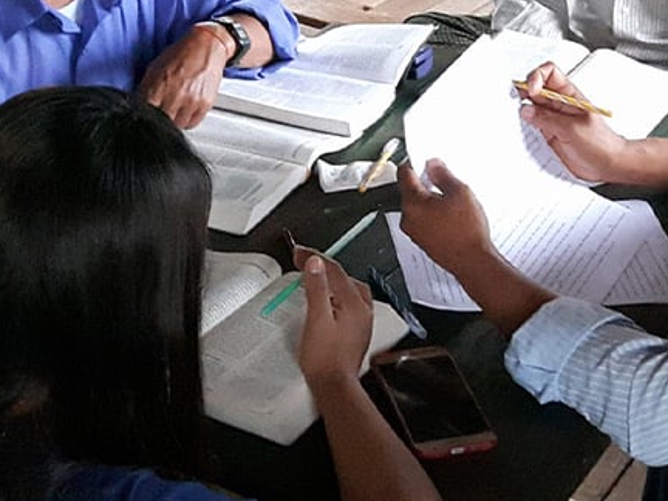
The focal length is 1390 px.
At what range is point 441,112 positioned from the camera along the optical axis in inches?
59.8

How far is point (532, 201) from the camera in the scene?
1.45m

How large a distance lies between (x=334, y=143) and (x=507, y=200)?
22 centimetres

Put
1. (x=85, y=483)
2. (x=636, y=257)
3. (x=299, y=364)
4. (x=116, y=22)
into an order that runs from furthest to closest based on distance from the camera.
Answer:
(x=116, y=22), (x=636, y=257), (x=299, y=364), (x=85, y=483)

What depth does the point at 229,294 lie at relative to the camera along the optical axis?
1.23m

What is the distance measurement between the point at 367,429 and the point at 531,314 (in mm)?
226

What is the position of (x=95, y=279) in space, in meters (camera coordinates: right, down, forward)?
(-0.15, 0.02, 0.88)

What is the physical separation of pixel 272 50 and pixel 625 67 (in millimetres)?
445

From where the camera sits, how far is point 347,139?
5.12 ft

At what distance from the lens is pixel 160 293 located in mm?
907

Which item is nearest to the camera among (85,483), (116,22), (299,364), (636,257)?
(85,483)

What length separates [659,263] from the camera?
137 centimetres

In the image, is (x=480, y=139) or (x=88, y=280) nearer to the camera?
(x=88, y=280)

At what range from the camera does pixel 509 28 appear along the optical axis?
212 cm

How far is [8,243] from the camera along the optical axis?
866mm

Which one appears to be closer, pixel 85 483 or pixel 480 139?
pixel 85 483

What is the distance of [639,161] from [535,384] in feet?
1.42

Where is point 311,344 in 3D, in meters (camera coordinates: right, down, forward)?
(-0.02, 0.08, 1.14)

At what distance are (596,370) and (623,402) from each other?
0.03 m

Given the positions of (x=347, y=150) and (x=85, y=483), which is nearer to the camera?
(x=85, y=483)

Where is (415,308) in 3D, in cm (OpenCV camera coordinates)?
(7, 5, 127)

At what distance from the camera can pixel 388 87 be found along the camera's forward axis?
165 cm

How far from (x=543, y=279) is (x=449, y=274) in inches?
3.6
